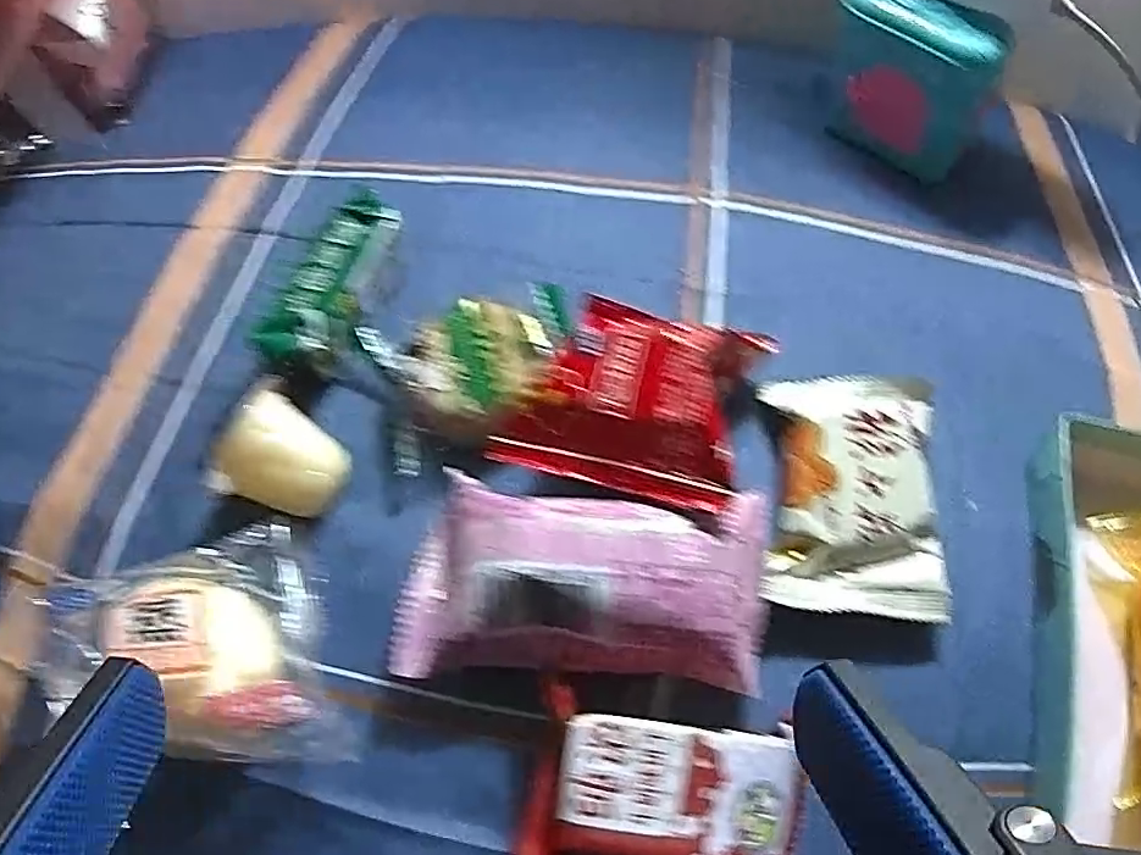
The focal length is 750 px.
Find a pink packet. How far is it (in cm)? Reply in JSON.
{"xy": [521, 584], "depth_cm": 20.3}
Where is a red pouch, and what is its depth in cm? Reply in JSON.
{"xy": [630, 409], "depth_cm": 22.0}
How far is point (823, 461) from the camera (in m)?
0.227
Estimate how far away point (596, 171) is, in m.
0.327
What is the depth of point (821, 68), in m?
0.360
